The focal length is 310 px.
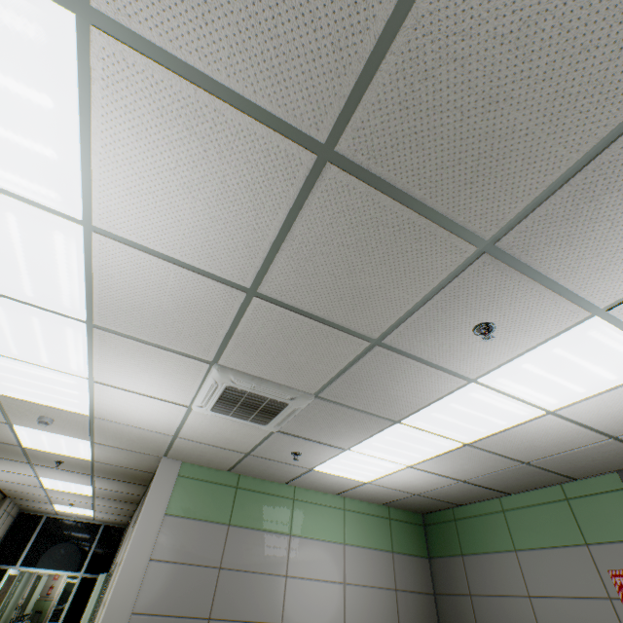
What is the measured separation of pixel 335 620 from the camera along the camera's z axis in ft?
14.9

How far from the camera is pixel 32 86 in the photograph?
4.25ft

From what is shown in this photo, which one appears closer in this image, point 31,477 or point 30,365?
point 30,365

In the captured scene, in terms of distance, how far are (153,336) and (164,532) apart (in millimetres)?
3370

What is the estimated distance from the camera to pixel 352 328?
7.43 ft

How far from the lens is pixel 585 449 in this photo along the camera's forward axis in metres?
3.49

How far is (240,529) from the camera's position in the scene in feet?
15.3

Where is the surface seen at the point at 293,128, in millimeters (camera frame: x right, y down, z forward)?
(-78, -794, 1355)

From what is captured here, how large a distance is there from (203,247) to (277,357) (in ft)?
3.73

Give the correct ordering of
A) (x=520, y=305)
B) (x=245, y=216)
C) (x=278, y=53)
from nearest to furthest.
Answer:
(x=278, y=53)
(x=245, y=216)
(x=520, y=305)

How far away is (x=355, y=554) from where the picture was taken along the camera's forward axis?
5.19 meters

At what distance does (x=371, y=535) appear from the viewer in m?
5.49

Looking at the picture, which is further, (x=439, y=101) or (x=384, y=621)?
(x=384, y=621)

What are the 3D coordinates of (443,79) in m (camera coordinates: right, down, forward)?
(0.50, -0.88, 1.18)

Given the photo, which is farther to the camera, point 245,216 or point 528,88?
point 245,216

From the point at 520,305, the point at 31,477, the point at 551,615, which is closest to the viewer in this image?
the point at 520,305

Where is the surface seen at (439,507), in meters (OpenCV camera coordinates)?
(2.36, 3.62, 5.75)

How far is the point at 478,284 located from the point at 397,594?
581 centimetres

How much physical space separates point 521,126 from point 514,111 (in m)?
0.07

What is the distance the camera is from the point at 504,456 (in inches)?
150

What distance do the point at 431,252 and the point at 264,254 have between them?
3.14 ft

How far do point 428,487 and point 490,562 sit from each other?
145cm

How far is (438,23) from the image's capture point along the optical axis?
1075 millimetres
